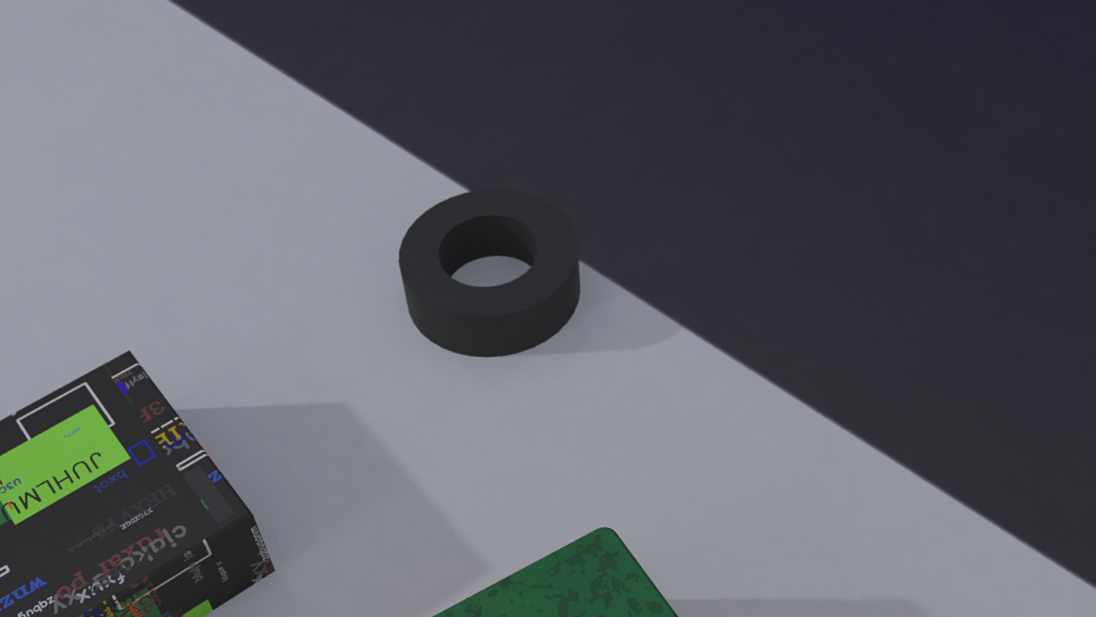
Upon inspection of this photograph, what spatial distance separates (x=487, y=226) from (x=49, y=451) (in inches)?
6.01

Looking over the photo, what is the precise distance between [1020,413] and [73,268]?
1184 millimetres

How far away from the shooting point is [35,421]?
381 millimetres

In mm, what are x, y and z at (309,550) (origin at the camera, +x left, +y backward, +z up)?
(67, -381, -68)

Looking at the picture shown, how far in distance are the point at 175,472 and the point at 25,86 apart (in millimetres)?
239

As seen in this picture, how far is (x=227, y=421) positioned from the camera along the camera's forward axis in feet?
1.359

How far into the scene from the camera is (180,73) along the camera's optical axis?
53.4 cm

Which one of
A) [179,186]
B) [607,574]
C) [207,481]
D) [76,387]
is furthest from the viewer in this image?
[179,186]

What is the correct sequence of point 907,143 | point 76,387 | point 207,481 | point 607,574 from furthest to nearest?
point 907,143, point 76,387, point 207,481, point 607,574

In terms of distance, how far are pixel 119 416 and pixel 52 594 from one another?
5.7 cm

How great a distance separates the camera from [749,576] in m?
0.367

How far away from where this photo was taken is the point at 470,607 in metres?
0.325

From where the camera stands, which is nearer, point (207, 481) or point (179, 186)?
point (207, 481)

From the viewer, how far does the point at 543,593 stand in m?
0.326

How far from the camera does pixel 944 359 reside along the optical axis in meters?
1.492

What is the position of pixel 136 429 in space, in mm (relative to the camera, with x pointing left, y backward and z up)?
(114, -376, -34)

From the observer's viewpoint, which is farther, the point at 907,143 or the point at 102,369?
the point at 907,143

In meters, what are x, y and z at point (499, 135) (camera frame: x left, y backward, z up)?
(0.065, -1.794, 0.229)

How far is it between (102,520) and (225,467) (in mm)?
51

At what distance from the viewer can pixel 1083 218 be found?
1625 mm

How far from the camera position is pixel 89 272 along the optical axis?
0.462m

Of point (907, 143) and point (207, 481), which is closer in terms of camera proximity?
point (207, 481)

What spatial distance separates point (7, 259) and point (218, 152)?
0.273 ft
